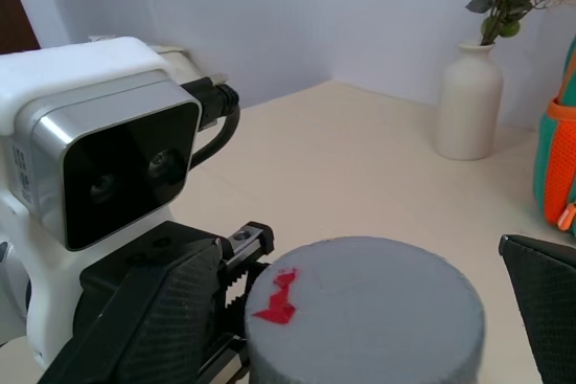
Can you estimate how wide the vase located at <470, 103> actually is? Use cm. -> Just about 7.3 cm.
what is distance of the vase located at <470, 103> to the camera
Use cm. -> About 49.6 cm from the camera.
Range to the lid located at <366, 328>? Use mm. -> About 76 mm from the camera.
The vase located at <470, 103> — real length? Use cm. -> Somewhere around 13.8 cm.
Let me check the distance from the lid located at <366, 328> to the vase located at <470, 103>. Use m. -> 0.478 m or so.
